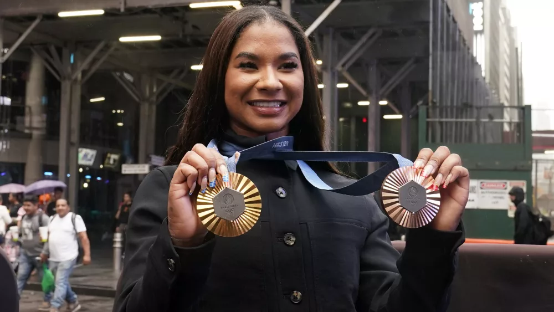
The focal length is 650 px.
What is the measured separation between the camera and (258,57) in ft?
4.14

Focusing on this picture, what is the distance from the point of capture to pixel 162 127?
18.1 meters

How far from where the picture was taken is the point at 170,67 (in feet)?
54.4

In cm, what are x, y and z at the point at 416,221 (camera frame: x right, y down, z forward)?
(22, 10, 102)

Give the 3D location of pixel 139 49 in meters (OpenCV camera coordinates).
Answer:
(-3.33, -2.58, 15.77)

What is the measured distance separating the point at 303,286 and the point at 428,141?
796cm

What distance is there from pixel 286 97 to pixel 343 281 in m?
0.38

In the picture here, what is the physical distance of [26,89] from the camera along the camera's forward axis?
14.9 meters

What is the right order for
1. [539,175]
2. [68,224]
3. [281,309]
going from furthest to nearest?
1. [539,175]
2. [68,224]
3. [281,309]

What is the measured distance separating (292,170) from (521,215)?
7.01 meters

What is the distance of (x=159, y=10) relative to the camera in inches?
500

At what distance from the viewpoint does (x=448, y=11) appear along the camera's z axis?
1020cm

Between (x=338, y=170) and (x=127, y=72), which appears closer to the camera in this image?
(x=338, y=170)

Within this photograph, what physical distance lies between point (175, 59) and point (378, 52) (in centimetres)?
563

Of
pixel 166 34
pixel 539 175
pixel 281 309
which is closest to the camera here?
pixel 281 309

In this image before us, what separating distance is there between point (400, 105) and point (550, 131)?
2.94 m

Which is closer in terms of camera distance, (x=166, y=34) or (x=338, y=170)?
(x=338, y=170)

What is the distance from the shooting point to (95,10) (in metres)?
11.5

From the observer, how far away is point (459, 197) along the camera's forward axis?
1082 millimetres

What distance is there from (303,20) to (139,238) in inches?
321

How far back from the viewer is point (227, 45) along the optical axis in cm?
128

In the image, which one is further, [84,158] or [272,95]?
[84,158]

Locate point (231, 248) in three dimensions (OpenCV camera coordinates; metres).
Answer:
(-0.08, 0.17, 1.22)
